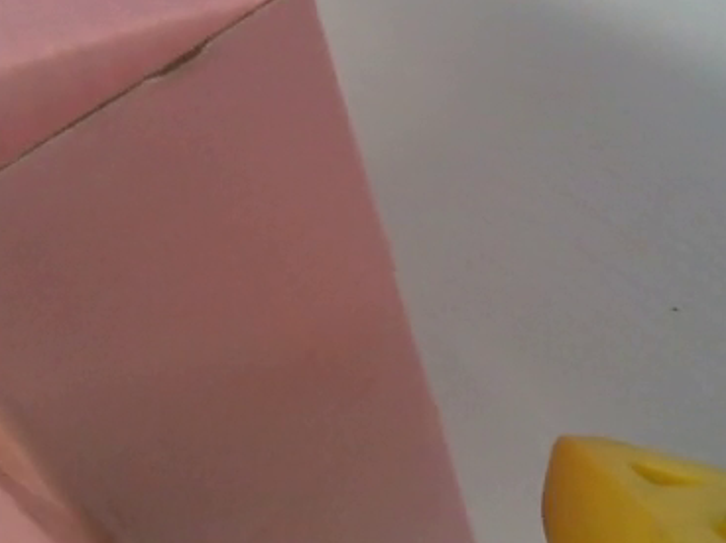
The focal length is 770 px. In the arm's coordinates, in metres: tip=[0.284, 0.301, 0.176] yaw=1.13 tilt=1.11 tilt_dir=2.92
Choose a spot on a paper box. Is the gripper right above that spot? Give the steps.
Paper box: at (132, 294)
Going straight down, the gripper lands at: (265, 467)
Error right in the picture ≈ 0.000 m
Error up in the picture ≈ 0.009 m
Picture right, in the arm's axes = (cos(yaw), sin(yaw)) = (cos(1.13), sin(1.13)) = (0.427, 0.904)
Picture up, in the arm's axes = (-sin(yaw), cos(yaw)) = (-0.904, 0.427)
Move = error right × picture right + error up × picture up = 0.000 × (0.427, 0.904) + 0.009 × (-0.904, 0.427) = (-0.008, 0.004) m
Goal = tip + move = (0.284, 0.301) + (-0.008, 0.004) = (0.276, 0.305) m
Length of the move = √((-0.008)² + 0.004²) = 0.009 m
Lined up (within 0.02 m)? 0.009 < 0.02, so yes
